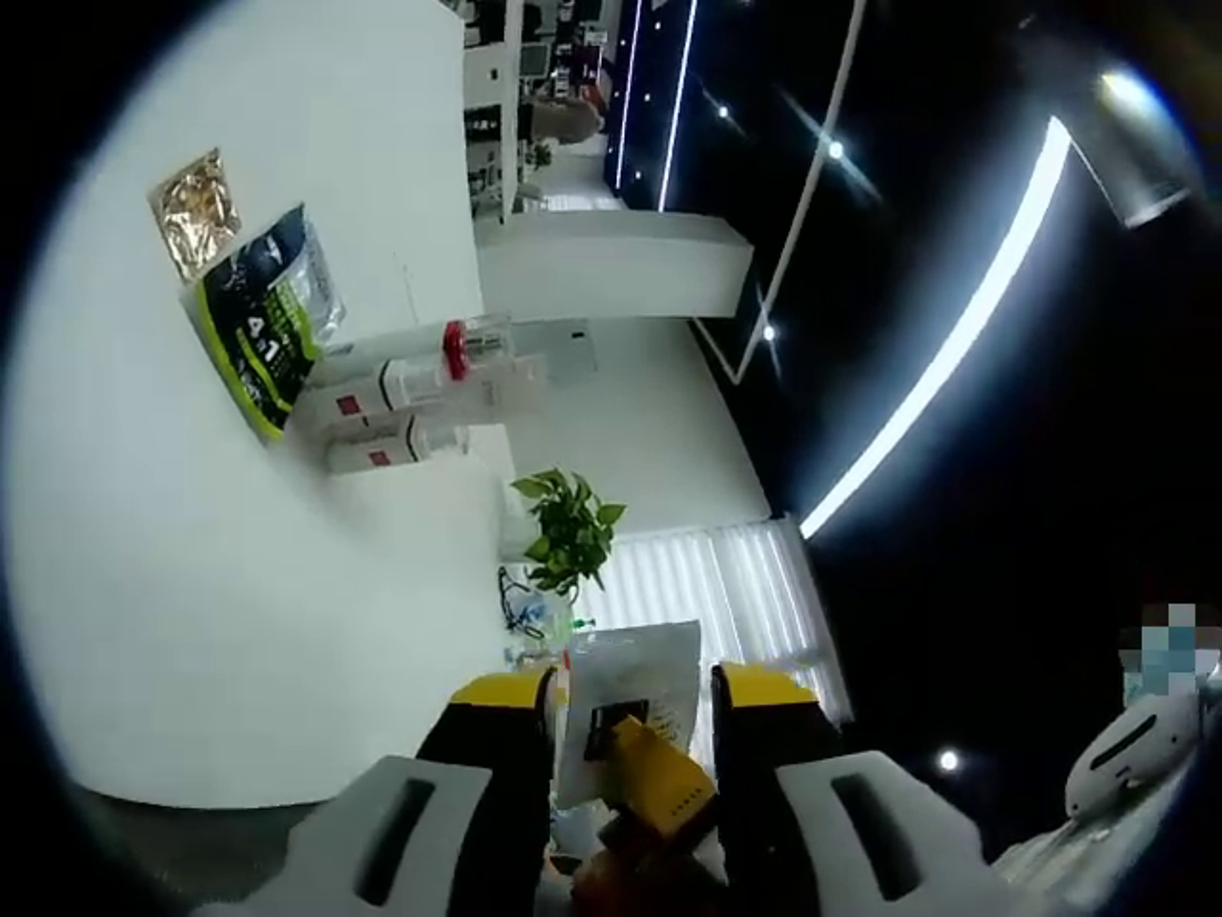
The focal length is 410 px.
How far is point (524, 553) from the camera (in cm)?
108.7
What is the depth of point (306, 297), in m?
0.201
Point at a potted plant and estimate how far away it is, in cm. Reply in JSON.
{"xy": [569, 549], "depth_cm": 109.2}
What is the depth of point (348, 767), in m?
0.181
